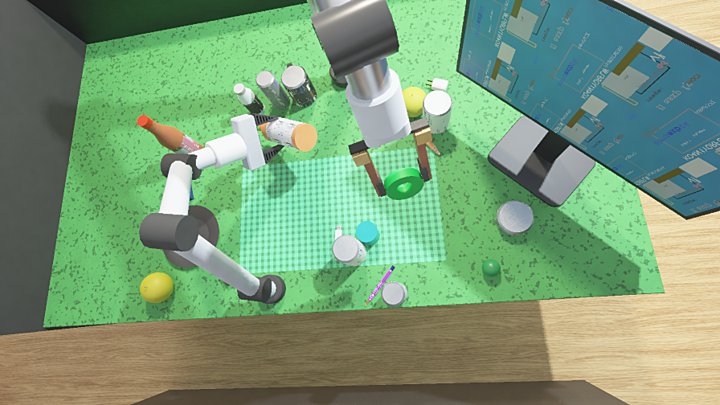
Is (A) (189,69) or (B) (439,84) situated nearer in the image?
(B) (439,84)

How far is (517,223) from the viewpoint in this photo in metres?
0.87

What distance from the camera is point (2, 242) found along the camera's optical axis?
97.4cm

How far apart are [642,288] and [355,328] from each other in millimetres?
1003

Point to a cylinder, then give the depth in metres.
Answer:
(367, 233), 0.896 metres

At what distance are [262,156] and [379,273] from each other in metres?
0.42

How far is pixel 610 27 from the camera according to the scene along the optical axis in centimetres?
50.3

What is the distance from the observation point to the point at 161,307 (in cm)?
100.9

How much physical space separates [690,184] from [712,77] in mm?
246

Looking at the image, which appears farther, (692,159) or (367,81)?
(692,159)

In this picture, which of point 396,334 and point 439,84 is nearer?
point 439,84

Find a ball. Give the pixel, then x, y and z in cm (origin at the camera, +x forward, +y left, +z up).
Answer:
(491,267), at (84.7, -31.1, -15.5)

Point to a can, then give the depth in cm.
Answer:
(437, 110), 89.3 cm

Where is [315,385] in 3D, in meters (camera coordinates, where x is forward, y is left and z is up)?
(1.467, 0.183, -0.749)

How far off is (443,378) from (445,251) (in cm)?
74.5

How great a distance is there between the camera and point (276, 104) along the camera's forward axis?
105.7cm

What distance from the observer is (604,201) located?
880mm

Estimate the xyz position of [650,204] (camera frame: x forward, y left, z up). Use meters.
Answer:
(1.419, -1.151, -0.008)

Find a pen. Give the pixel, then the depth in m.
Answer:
[380, 284], 0.914 m

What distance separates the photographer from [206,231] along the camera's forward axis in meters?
1.04

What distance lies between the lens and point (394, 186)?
0.62m
